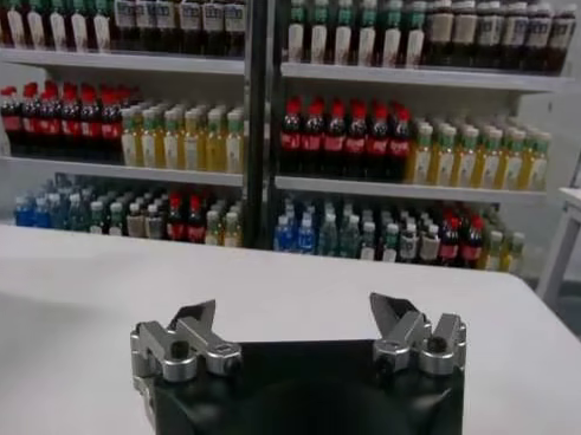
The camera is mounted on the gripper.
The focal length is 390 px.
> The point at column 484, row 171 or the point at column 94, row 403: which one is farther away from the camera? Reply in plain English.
Measured from the camera, the farther of the point at column 484, row 171 and the point at column 94, row 403 is the point at column 484, row 171.
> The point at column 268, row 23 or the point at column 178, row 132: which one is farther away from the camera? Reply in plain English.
Measured from the camera, the farther of the point at column 268, row 23 and the point at column 178, row 132 is the point at column 178, row 132.
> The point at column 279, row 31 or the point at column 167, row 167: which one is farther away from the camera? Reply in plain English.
Measured from the camera, the farther of the point at column 279, row 31 and the point at column 167, row 167 is the point at column 167, row 167.
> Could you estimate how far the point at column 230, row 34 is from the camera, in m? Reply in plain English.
The z-distance from the camera to the point at column 230, row 34 is 1.24 m.
